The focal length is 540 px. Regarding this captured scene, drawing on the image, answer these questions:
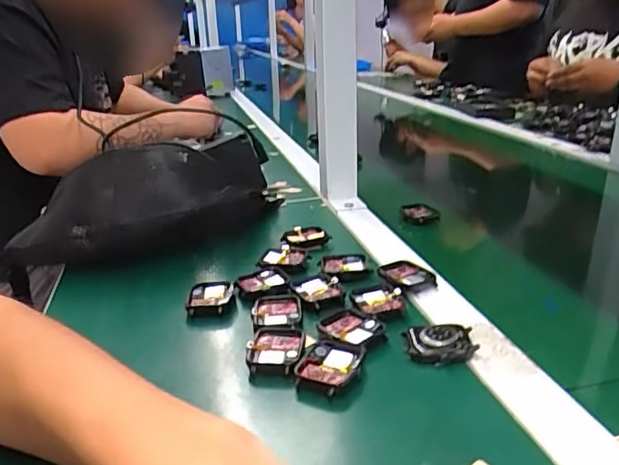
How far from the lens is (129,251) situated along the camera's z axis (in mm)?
512

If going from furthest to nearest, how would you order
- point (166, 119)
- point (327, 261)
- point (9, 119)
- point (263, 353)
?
point (166, 119)
point (9, 119)
point (327, 261)
point (263, 353)

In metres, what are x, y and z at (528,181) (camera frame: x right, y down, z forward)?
(0.701, -0.164, 1.729)

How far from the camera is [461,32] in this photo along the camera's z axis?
1561 millimetres

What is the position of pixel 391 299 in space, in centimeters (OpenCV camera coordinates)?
(6.4, 5.3, 42.1)

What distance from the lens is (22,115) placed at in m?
0.78

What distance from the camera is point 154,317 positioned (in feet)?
1.46

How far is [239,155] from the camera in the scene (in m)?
0.65

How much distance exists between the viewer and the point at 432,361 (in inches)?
14.10

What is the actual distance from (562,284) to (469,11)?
826mm

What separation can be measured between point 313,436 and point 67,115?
0.67 meters

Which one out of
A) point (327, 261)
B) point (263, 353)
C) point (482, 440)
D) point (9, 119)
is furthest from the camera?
point (9, 119)

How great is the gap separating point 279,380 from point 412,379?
0.282 ft

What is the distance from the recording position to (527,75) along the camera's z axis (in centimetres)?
132.1

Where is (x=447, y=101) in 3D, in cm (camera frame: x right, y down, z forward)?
(37.2, -35.3, 145.9)

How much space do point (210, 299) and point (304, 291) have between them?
0.256ft

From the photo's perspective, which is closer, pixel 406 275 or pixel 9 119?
pixel 406 275

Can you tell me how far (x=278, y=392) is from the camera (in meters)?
0.34

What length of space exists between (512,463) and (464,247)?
1.29 m

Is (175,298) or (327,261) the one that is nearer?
(175,298)

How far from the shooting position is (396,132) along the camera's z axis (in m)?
2.20

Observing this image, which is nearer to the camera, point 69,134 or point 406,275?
point 406,275

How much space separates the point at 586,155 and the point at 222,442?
2.725 feet
